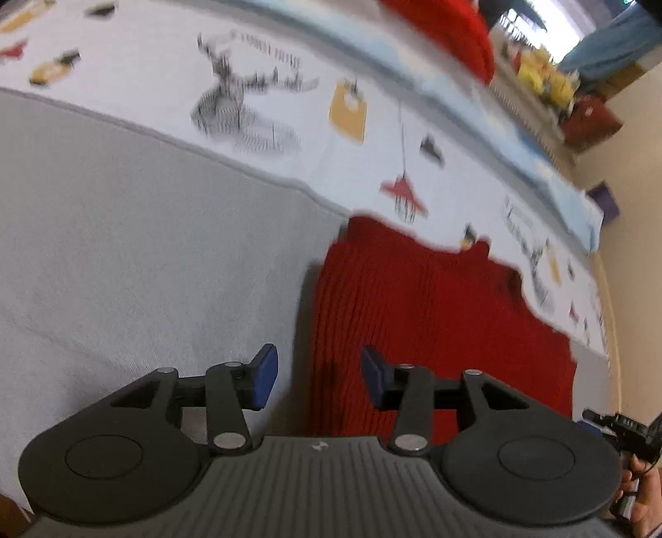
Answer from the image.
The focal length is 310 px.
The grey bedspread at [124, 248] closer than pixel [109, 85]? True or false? true
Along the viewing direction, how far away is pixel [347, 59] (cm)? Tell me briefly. Pixel [347, 59] is at a depth of 44.9 cm.
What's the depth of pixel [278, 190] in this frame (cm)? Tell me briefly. The depth of pixel [278, 190] is 26.7 cm.
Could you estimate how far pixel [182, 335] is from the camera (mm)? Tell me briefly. Measured from the camera, pixel [182, 335] is 187 mm away.
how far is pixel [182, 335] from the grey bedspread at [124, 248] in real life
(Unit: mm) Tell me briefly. The segment joining the grey bedspread at [124, 248] and pixel [182, 335] has a length of 75 mm.
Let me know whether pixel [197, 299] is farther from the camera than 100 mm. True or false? true
